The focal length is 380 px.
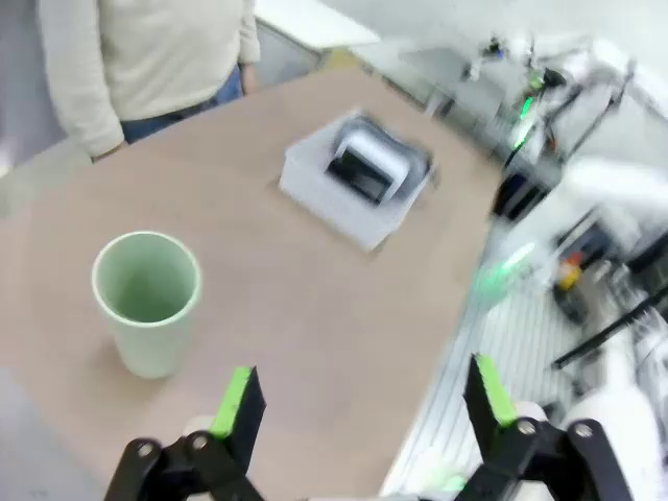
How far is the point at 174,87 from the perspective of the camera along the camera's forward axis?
0.632m

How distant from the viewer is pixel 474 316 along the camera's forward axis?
861 millimetres

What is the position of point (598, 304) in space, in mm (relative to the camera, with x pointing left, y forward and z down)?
(-816, 1005, 111)

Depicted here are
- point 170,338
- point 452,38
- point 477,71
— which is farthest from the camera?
point 452,38

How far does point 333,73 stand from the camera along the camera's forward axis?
101.2 cm

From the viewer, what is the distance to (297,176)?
59.7cm

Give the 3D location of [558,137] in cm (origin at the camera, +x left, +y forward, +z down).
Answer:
(-166.8, 245.0, -101.4)

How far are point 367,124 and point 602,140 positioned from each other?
3.088m

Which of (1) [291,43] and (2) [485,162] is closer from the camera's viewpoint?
(2) [485,162]

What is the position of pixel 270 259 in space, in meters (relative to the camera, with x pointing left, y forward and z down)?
(0.102, 0.533, -0.014)

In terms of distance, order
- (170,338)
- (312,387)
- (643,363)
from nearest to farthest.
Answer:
1. (170,338)
2. (312,387)
3. (643,363)

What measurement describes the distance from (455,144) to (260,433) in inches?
39.05

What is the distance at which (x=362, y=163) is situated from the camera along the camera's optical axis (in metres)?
0.694

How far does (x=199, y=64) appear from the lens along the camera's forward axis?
635 mm

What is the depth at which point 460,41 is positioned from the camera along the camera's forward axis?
113.65 inches

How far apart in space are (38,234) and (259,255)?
32.0 centimetres

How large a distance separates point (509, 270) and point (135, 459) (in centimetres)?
109.5

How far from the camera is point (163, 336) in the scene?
0.894 ft

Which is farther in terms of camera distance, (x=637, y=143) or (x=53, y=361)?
(x=637, y=143)

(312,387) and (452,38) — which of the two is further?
(452,38)

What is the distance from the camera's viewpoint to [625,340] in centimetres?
92.6

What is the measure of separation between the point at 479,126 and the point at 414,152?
5.381ft

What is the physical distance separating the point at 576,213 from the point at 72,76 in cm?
113.3
